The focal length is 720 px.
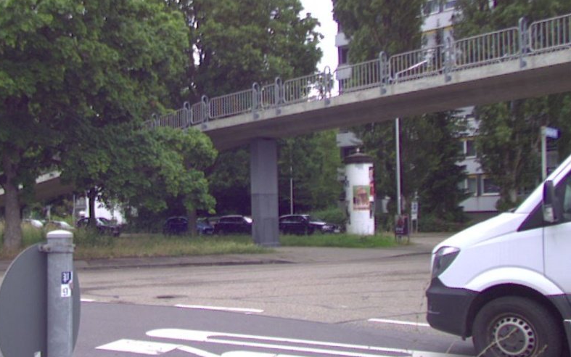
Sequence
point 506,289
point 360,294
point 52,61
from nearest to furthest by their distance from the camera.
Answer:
1. point 506,289
2. point 360,294
3. point 52,61

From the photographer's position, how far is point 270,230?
3038 cm

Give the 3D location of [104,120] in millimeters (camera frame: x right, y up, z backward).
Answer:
(-6993, 2236, -27342)

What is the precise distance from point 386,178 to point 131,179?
28.2m

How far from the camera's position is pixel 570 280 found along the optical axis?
6.43 meters

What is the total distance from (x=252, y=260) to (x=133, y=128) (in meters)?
5.98

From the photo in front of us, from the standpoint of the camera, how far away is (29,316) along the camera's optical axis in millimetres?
9814

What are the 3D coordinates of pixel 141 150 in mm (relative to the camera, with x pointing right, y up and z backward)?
(-4769, 926, -23627)

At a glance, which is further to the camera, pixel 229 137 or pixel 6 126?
pixel 229 137

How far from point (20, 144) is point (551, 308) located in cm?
1776

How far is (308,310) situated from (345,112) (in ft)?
54.4

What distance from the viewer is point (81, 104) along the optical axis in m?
20.7

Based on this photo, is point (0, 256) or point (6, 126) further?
point (0, 256)

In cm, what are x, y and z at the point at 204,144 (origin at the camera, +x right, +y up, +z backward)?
(-308, 128, -2732)

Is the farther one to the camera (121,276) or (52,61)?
(52,61)

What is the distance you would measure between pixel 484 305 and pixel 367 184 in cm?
3031

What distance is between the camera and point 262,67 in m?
34.4

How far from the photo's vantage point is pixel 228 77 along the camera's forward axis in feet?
135

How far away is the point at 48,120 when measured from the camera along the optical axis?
29.1m

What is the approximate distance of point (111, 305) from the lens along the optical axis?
11.3 meters

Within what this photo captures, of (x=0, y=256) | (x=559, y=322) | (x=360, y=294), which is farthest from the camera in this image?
(x=0, y=256)

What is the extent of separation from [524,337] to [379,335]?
223cm

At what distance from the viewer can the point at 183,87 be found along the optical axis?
36432mm
